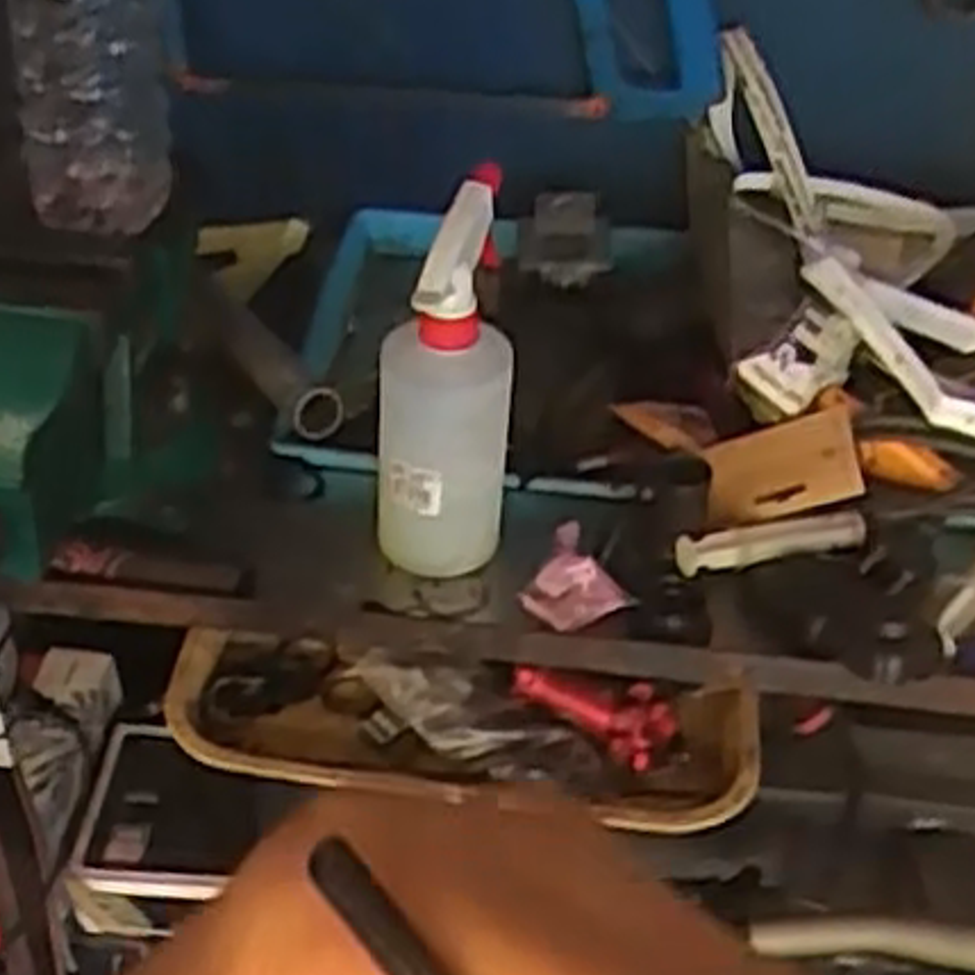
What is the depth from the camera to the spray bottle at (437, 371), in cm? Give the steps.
Edges: (465, 181), (452, 579)
True size parallel to the image plane ~ 22.1 cm
Apparent size = sqrt((465 - 452)**2 + (579 - 181)**2) = 398 px
Focal length ~ 1470 px
Distance from the camera = focal length * true size / apparent size = 1470 * 22.1 / 398 = 81.6 cm
